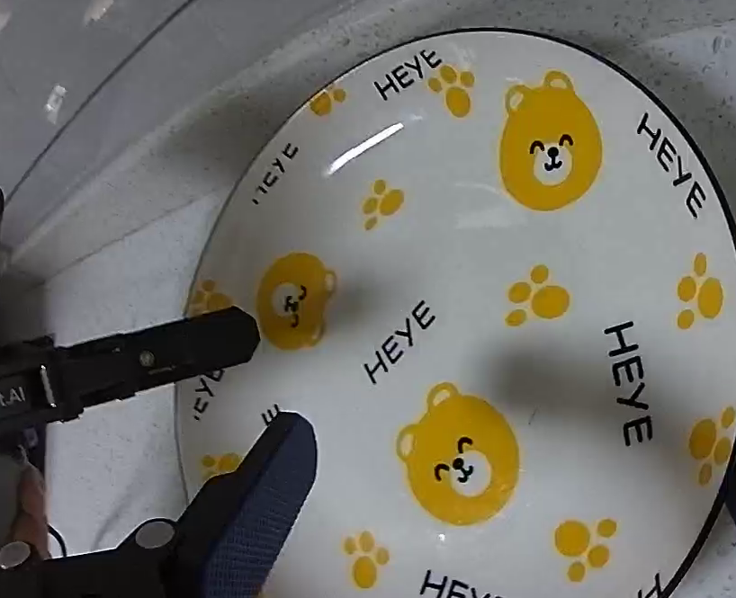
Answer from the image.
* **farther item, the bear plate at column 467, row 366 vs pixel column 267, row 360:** Pixel column 267, row 360
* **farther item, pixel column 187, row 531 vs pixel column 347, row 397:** Pixel column 347, row 397
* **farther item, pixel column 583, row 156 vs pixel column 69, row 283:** Pixel column 69, row 283
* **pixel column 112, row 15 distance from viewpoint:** 17.9cm
